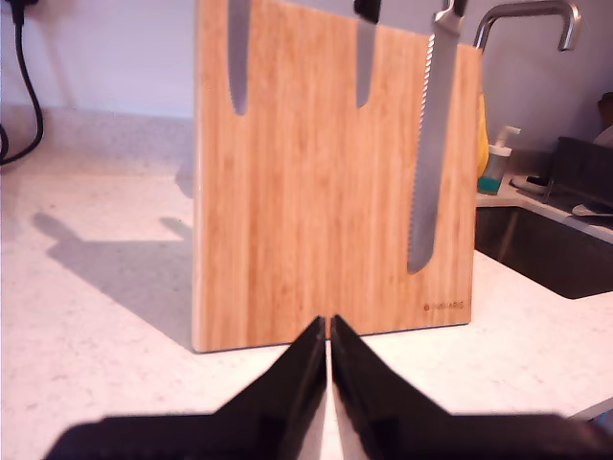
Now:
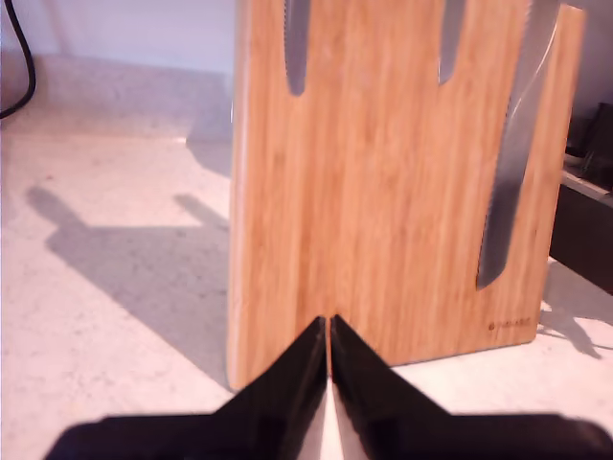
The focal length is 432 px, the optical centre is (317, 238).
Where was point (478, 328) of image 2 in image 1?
[414, 308]
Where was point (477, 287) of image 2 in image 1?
[409, 272]
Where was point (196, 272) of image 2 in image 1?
[174, 273]
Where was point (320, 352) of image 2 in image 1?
on the gripper
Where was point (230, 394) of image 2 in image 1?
[195, 358]
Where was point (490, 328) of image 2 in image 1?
[426, 308]
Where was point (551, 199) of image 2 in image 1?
[469, 200]
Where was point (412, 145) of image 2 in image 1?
[339, 153]
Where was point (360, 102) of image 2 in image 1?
[293, 119]
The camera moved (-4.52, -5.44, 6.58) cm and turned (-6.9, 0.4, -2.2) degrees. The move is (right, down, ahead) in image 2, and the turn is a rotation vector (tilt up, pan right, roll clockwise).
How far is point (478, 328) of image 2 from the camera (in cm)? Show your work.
In image 1: (414, 308)
Lens distortion: small
Without the rotation = (414, 308) rotated by (6.9, -0.4, 2.2) degrees = (408, 259)
Shift in x = 408 - 478 = -70 px
Pixels from centre = 408 - 317 = 91 px
Depth = (focal length * move right - pixels from centre * move ahead) / shift = (432 * (-4.52) - 91 * 6.58) / (-70) = (-1952.64 - 598.78) / (-70) = -2551.42 / (-70) = 36.4 cm
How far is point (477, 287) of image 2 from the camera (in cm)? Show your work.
In image 1: (409, 272)
Lens distortion: small
Without the rotation = (409, 272) rotated by (6.9, -0.4, 2.2) degrees = (405, 223)
Shift in x = 405 - 477 = -72 px
Pixels from centre = 405 - 317 = 88 px
Depth = (focal length * move right - pixels from centre * move ahead) / shift = (432 * (-4.52) - 88 * 6.58) / (-72) = (-1952.64 - 579.04) / (-72) = -2531.68 / (-72) = 35.2 cm
